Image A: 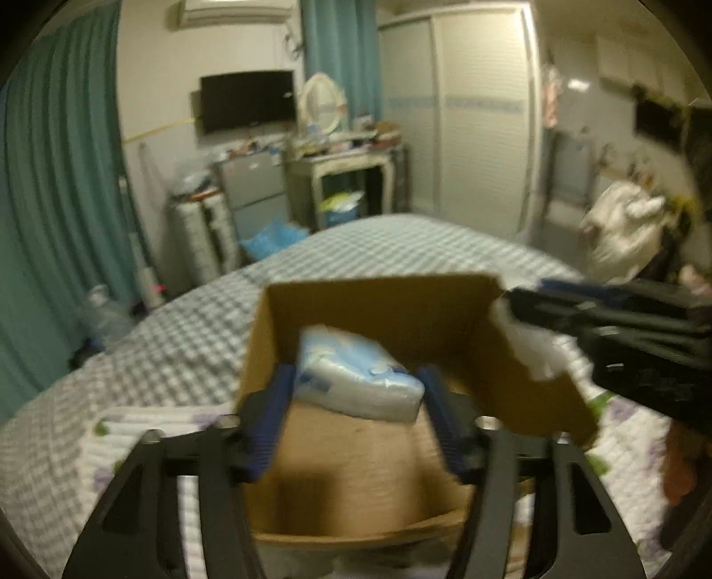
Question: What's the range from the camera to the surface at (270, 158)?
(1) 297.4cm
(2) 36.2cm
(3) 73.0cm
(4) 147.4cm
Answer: 4

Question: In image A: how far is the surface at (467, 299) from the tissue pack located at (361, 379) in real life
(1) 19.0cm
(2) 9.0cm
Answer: 1

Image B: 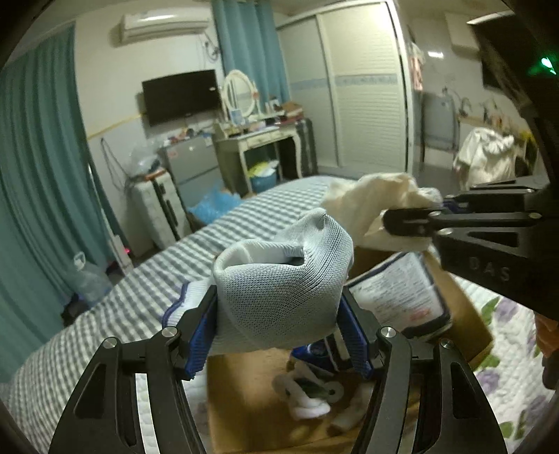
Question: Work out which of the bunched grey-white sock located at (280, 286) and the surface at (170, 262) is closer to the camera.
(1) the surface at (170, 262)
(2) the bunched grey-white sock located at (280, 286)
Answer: 2

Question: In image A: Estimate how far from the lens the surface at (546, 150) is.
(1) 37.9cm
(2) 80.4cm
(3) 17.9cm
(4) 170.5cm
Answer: 4

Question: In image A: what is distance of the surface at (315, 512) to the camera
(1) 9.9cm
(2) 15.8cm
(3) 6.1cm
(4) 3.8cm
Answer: 2

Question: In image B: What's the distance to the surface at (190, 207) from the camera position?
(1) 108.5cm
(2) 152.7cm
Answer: 2

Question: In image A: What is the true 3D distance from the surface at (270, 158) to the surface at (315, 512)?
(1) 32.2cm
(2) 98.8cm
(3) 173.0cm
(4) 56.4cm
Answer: 3

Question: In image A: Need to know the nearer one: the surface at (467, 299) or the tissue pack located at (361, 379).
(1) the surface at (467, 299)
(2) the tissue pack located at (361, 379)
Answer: 2

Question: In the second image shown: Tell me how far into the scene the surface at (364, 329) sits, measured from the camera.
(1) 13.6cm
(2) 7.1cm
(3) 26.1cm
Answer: 2

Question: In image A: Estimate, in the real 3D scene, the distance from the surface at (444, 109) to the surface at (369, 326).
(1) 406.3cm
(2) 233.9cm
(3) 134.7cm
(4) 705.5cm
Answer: 2

